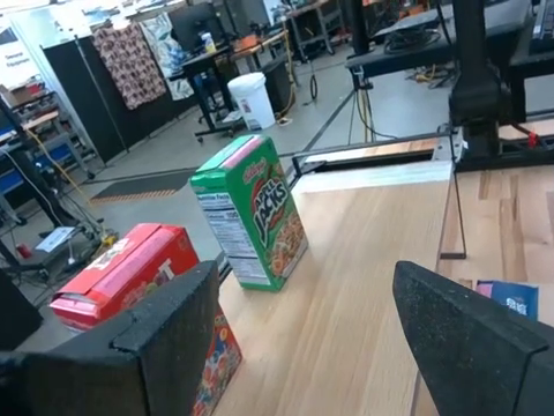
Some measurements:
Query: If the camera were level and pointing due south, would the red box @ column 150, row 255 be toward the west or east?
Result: east
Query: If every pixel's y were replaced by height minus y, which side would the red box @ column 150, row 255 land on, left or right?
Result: left
